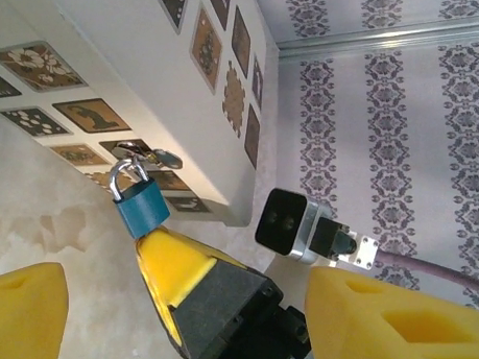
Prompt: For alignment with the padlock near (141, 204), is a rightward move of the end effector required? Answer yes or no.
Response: No

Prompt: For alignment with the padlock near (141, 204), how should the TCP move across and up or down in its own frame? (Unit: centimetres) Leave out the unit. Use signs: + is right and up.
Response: [-2, -5]

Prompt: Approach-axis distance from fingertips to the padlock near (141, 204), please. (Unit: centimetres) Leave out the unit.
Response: 11

